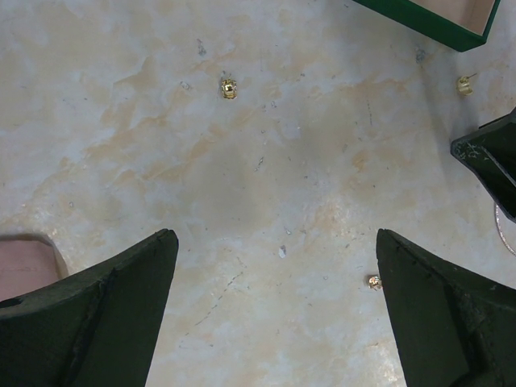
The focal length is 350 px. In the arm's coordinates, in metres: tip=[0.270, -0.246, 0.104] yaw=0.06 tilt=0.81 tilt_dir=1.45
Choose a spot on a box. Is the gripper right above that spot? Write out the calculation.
Box: at (453, 20)
Going straight down, the gripper lands at: (250, 212)
Gap right in the picture ≈ 0.146 m
Gap up in the picture ≈ 0.136 m
Picture right, in the arm's axes = (cos(yaw), sin(yaw)) = (cos(0.06), sin(0.06)) = (0.998, 0.060)
Picture up, in the arm's axes = (-sin(yaw), cos(yaw)) = (-0.060, 0.998)
Move = gap right × picture right + gap up × picture up = 0.146 × (0.998, 0.060) + 0.136 × (-0.060, 0.998) = (0.138, 0.144) m
Target = tip + move = (0.270, -0.246) + (0.138, 0.144) = (0.408, -0.102) m
Distance to move = √(0.138² + 0.144²) = 0.199 m
Lined up (within 0.02 m)? 0.199 ≥ 0.02, so no
